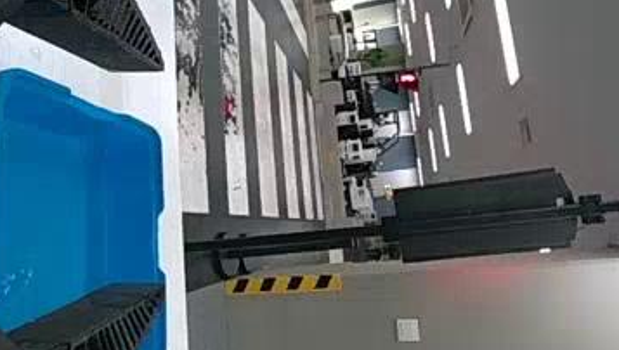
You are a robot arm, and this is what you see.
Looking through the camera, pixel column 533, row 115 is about 3.68 metres away.
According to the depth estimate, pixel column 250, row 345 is 2.45 metres from the camera.
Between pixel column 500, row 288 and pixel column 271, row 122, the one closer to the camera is pixel column 500, row 288.
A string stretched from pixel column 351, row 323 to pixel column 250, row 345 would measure 0.69 metres.
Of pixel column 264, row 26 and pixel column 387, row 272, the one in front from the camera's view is pixel column 387, row 272.
